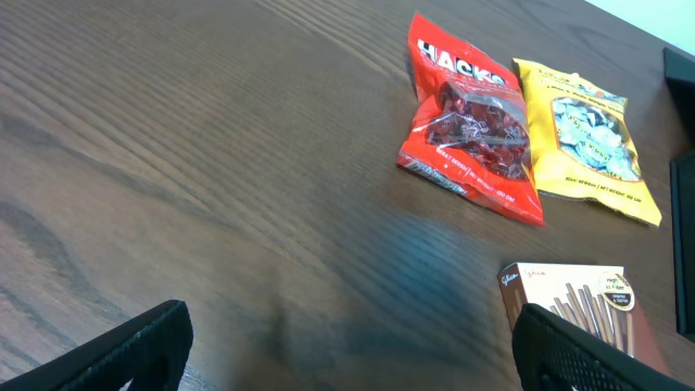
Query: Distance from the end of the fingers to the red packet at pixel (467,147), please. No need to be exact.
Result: Around 7 in.
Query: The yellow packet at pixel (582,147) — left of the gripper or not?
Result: Nope.
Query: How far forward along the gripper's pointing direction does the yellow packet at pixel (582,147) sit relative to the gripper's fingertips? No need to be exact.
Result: Around 7 in.
